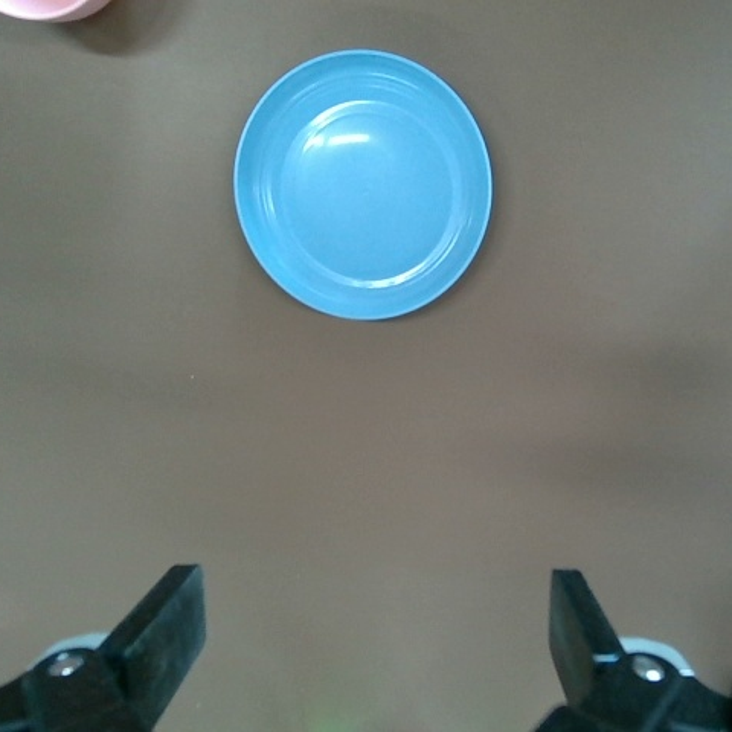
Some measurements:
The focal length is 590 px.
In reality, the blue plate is 203 millimeters wide.
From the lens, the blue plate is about 469 millimeters away.
